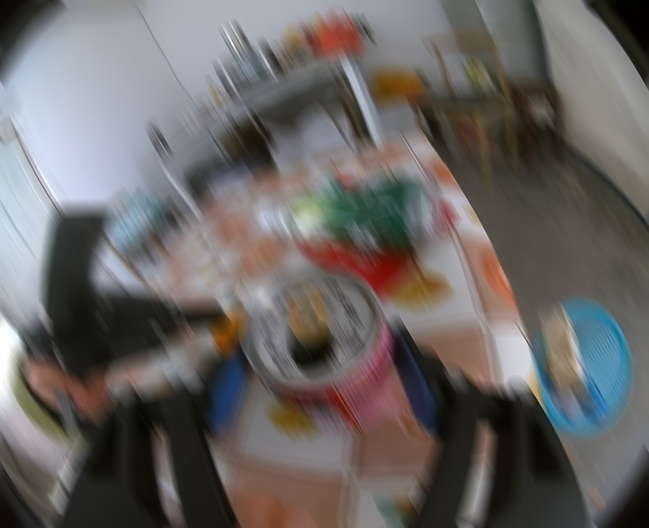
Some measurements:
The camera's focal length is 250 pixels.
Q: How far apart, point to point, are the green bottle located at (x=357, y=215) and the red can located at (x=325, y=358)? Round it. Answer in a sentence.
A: Measured in 3D, the distance from the green bottle located at (x=357, y=215) to the red can located at (x=325, y=358) is 14 centimeters.
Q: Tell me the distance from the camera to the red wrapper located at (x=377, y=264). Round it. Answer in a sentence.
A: The camera is separated from the red wrapper located at (x=377, y=264) by 23 centimeters.
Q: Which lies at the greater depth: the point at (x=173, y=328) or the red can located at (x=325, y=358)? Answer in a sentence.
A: Between the point at (x=173, y=328) and the red can located at (x=325, y=358), the one lying at greater depth is the point at (x=173, y=328).
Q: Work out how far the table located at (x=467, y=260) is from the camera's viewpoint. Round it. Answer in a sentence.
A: The depth at the table located at (x=467, y=260) is 19 centimeters.
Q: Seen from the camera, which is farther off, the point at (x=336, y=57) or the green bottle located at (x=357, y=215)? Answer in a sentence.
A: Out of the point at (x=336, y=57) and the green bottle located at (x=357, y=215), the one further from the camera is the point at (x=336, y=57).
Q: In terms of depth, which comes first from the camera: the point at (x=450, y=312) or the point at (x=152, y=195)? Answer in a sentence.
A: Comparing how far the point at (x=450, y=312) and the point at (x=152, y=195) are from the camera, the nearer is the point at (x=450, y=312).
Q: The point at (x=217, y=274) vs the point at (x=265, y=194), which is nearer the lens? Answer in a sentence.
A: Of the point at (x=217, y=274) and the point at (x=265, y=194), nearest the camera position is the point at (x=217, y=274).
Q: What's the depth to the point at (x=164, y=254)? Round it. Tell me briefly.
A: The point at (x=164, y=254) sits 124 centimeters from the camera.
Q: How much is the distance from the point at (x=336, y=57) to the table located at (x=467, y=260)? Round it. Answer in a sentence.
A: The direct distance between the point at (x=336, y=57) and the table located at (x=467, y=260) works out to 86 centimeters.
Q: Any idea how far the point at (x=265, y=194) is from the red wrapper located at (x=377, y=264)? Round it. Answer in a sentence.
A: The Euclidean distance from the point at (x=265, y=194) to the red wrapper located at (x=377, y=264) measures 36 centimeters.
